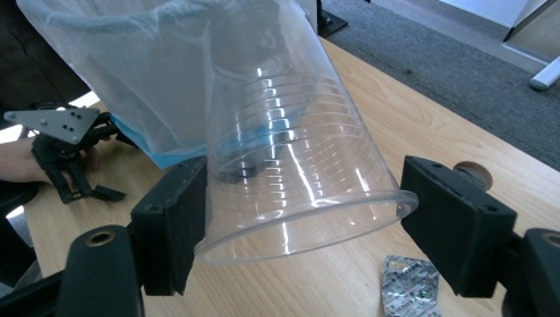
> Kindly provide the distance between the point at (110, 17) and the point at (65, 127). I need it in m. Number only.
0.229
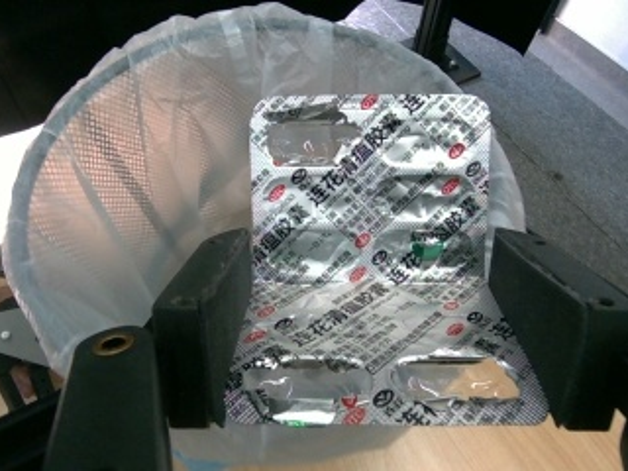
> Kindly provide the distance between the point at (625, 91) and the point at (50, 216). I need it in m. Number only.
1.870
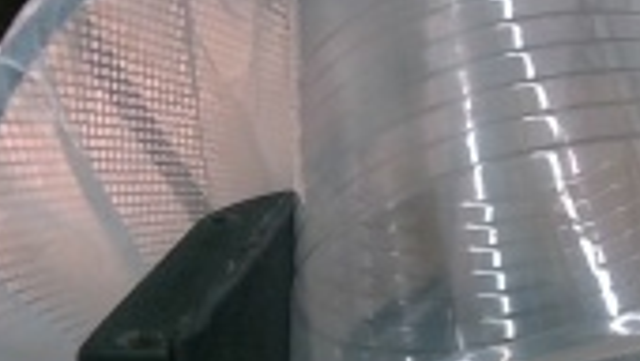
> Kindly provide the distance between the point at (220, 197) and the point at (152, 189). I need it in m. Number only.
0.035
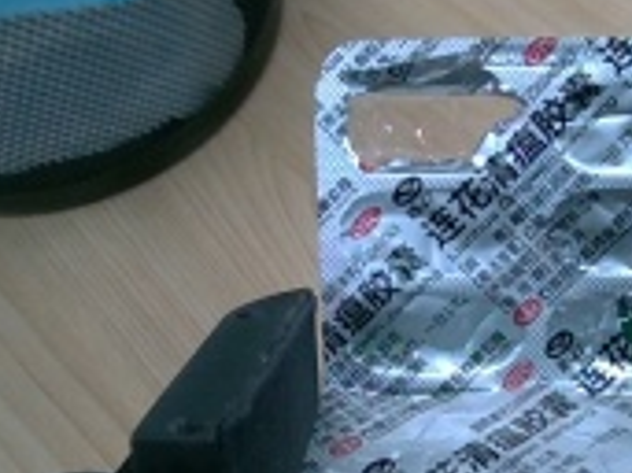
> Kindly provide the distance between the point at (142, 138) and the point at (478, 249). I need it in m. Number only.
0.212
